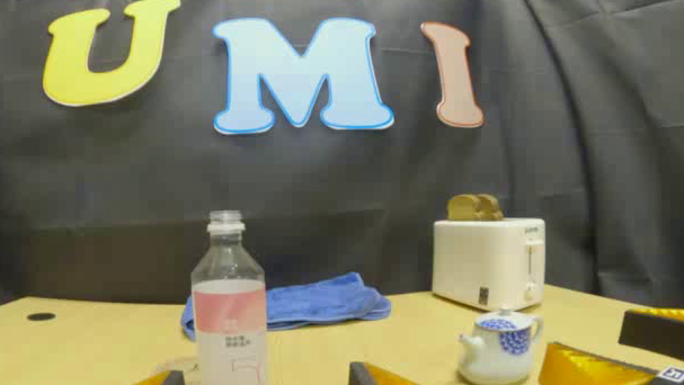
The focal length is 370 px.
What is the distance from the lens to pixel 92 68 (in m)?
0.65

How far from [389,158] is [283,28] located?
0.42 m

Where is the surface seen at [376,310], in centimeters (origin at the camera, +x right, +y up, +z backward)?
(6.9, -23.3, -60.5)

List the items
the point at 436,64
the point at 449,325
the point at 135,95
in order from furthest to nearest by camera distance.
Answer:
the point at 436,64
the point at 135,95
the point at 449,325

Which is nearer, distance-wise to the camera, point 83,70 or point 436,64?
point 83,70

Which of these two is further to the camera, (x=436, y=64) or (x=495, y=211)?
(x=436, y=64)

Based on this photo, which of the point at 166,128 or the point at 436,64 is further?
the point at 436,64

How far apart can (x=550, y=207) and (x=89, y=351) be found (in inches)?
42.20

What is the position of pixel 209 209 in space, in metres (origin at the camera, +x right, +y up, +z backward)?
(-0.262, -0.038, -0.674)

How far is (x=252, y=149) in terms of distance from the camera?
0.70 meters

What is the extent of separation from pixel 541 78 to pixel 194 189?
40.20 inches

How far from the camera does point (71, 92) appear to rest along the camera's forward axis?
0.62m

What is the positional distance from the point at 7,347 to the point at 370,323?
1.967 feet

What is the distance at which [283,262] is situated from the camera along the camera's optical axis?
71.1cm

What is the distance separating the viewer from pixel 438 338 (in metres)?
0.48

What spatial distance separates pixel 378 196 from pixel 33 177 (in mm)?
776

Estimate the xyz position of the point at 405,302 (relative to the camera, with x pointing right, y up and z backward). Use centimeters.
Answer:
(13.7, -24.9, -69.7)

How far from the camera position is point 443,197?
0.79 meters

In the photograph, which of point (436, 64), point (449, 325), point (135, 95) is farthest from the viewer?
point (436, 64)

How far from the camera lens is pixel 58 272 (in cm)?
59.4

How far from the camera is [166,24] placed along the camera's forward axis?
2.303ft

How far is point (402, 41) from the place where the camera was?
817mm

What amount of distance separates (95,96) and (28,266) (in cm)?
48.5
